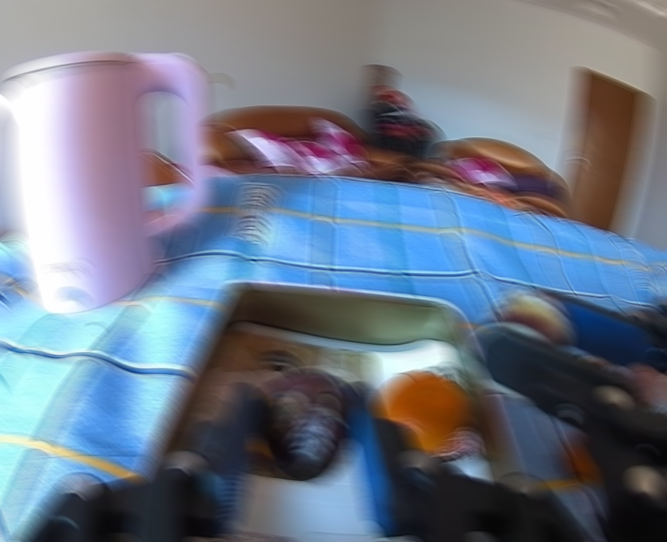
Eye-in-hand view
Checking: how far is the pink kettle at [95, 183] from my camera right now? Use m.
0.22
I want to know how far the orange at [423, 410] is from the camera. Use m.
0.16
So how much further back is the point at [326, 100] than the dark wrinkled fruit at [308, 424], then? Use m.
3.38
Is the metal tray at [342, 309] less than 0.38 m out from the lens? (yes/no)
Yes.
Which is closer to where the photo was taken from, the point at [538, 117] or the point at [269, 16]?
point at [269, 16]
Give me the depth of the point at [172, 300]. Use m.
0.27
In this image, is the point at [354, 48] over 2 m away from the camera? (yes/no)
Yes.
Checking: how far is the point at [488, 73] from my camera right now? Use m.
3.44
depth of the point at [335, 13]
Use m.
3.13
